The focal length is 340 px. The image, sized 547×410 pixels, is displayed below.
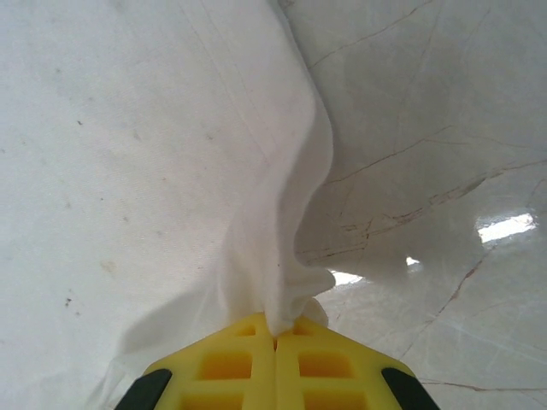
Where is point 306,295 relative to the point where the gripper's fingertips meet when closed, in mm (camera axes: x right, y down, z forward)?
(9, -10, 1)

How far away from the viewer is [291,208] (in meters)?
0.101

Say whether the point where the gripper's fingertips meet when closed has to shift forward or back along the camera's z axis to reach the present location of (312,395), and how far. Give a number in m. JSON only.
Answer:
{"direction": "back", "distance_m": 0.035}

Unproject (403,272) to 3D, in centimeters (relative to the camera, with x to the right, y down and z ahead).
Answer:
(4.0, 2.0, 10.0)

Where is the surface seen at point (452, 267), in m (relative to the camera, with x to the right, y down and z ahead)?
(0.052, 0.018, 0.095)

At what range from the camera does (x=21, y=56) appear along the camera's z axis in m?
0.117

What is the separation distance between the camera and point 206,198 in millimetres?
113

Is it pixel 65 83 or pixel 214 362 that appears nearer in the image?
pixel 214 362

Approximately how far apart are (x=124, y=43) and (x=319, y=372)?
107 millimetres

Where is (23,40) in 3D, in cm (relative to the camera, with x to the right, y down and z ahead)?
(-8.4, -5.7, 11.4)

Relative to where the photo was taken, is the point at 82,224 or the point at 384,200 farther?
the point at 82,224

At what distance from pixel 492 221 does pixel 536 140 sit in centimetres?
2.2

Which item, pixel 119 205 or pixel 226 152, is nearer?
pixel 226 152

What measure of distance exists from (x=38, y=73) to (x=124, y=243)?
0.067m

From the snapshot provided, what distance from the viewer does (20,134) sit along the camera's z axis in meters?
0.129

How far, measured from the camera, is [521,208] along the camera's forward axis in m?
0.084

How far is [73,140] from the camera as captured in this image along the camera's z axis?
122mm

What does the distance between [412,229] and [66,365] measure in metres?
0.183

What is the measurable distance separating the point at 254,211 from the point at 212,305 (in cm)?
4.6

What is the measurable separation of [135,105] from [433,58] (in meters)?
0.088

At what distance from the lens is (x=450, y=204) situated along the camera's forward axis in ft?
0.293

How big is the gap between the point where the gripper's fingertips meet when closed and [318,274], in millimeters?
23

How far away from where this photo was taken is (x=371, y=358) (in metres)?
0.066

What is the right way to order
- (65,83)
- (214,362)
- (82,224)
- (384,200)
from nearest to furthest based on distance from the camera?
(214,362) → (384,200) → (65,83) → (82,224)

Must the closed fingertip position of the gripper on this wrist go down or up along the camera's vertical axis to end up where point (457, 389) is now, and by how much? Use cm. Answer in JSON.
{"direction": "down", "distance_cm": 2.4}

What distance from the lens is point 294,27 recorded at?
87mm

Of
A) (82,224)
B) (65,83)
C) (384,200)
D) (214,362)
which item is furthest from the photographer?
(82,224)
